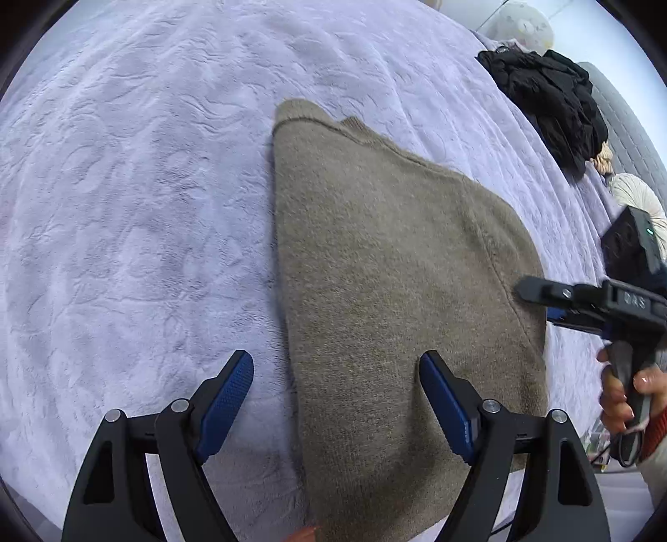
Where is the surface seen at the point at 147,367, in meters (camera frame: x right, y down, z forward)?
(-0.103, 0.046, 0.108)

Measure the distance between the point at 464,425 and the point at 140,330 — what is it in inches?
6.17

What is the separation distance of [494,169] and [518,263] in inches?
7.53

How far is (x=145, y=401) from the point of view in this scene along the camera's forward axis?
0.339 feet

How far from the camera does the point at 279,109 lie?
164 millimetres

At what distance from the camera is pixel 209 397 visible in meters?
0.075

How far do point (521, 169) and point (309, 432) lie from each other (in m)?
0.469

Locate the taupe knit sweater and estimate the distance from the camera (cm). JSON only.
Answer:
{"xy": [387, 271], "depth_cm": 12.9}

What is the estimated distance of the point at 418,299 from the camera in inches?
5.15

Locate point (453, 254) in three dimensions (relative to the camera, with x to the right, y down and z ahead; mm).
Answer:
(76, -19, 151)

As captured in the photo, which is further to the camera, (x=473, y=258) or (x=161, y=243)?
(x=473, y=258)

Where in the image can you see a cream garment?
[642, 200]

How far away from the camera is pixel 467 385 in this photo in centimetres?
8.4

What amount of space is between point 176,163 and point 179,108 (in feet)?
0.188

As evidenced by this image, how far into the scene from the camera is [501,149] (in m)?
0.297

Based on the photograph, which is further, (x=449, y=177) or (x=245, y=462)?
(x=449, y=177)

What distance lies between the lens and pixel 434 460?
0.106m

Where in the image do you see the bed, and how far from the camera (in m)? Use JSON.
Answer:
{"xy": [124, 208], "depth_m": 0.116}

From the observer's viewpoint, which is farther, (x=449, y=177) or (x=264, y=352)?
(x=449, y=177)

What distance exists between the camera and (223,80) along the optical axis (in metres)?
0.152
